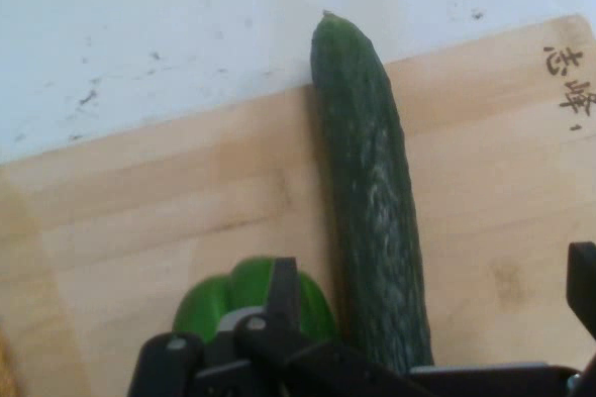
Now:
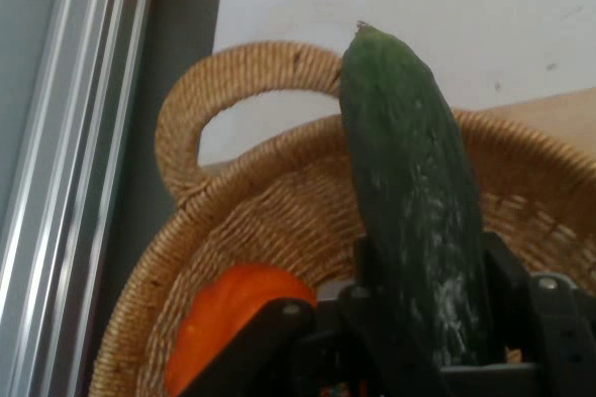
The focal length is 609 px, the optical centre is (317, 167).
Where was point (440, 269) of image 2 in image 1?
moved
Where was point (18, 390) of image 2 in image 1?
out of view
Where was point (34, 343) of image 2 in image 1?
out of view
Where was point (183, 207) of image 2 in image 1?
out of view
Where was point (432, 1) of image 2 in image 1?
out of view
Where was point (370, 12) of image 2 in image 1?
out of view
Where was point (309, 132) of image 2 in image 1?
out of view
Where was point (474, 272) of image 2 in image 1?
moved
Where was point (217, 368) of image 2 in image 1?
on the gripper
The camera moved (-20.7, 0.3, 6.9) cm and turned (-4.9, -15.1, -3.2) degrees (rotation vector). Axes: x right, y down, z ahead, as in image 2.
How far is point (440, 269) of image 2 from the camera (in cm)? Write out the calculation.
Match in image 1: it moved, so can't triangulate
Depth by eye ≈ 14.7 cm
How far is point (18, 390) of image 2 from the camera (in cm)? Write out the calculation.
Match in image 1: out of view, so can't triangulate
Depth by eye ≈ 39.8 cm
